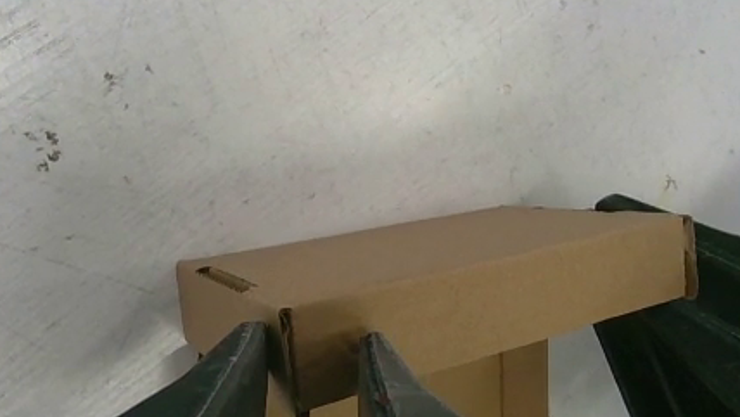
i need the depth for the paper box near (441, 284)
(Unit: centimeters) A rough figure will do. Number only. 16
Exercise: find the lateral displacement from the fingertips to the paper box near (441, 284). (Unit: centimeters) A rough figure will do. right: 3
